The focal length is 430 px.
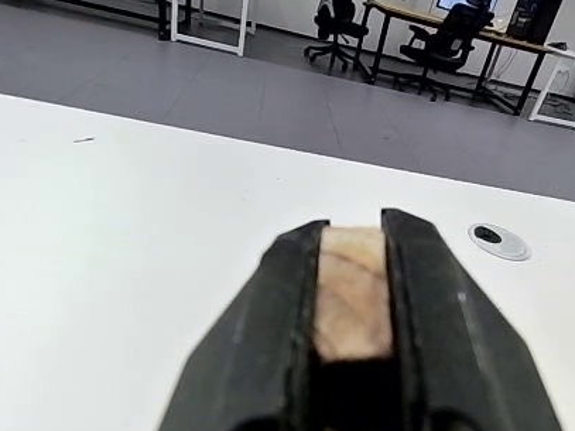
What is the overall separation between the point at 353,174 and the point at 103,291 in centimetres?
30.7

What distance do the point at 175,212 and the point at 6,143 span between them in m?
0.167

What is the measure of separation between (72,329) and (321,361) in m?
0.225

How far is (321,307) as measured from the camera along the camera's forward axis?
0.069m

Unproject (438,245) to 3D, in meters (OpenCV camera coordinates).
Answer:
(0.028, 0.005, 0.075)

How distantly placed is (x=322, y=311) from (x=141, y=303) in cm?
22.9

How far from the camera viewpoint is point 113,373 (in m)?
0.230

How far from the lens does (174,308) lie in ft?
0.902

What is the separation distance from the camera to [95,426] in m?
0.205

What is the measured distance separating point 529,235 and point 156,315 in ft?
1.308

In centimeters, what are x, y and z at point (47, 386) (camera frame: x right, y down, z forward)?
(-11.3, 8.1, 21.8)

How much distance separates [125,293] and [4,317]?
0.195ft

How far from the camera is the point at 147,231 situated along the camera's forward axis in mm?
336

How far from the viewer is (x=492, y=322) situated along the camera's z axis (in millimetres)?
60

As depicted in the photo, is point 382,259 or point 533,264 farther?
point 533,264

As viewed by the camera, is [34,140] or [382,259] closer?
[382,259]

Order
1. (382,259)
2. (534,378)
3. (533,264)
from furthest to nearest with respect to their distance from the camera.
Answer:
(533,264)
(382,259)
(534,378)

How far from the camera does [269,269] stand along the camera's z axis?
75 millimetres

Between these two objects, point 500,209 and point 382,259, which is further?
point 500,209

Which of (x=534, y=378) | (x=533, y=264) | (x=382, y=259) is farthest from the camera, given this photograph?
(x=533, y=264)

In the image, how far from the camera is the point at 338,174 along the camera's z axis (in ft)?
1.604

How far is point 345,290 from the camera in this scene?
0.236ft

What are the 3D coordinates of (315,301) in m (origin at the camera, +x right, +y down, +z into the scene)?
(0.005, 0.014, 0.070)
